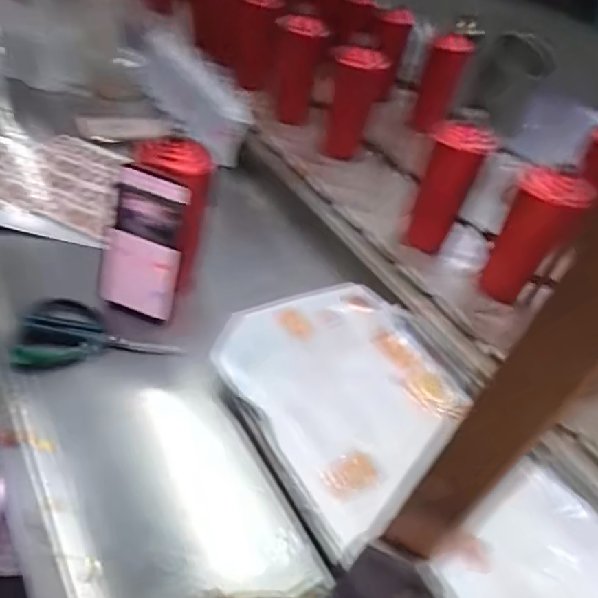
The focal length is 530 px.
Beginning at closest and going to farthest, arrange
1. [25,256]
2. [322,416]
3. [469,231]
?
[322,416] < [25,256] < [469,231]

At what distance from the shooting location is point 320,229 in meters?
0.81

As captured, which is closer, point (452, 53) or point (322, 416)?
point (322, 416)

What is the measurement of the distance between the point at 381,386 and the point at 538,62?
0.89 m

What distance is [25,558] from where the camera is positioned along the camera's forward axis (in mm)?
410

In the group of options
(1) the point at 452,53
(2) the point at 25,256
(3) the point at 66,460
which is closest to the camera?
(3) the point at 66,460

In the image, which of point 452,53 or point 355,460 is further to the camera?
point 452,53

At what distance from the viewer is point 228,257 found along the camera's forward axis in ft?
2.56

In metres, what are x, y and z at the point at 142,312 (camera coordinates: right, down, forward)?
(-0.175, 0.015, 0.593)

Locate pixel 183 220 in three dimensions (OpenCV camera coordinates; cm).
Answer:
(-11.7, -8.0, 53.7)

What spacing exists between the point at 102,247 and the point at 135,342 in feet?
0.59

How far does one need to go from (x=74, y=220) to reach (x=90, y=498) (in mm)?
375

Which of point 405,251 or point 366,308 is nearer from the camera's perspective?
point 366,308

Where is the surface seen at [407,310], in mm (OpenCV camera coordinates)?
(136, 14, 663)

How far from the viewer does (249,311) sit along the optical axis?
0.59 metres

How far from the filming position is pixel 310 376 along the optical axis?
567 mm

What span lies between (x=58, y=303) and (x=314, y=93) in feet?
2.12

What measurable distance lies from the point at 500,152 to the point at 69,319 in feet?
1.84

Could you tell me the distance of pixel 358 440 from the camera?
22.03 inches

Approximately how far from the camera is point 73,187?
76.3cm

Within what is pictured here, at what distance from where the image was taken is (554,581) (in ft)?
1.47

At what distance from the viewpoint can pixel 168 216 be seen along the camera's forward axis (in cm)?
53.4

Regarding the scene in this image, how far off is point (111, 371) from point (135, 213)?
0.536ft
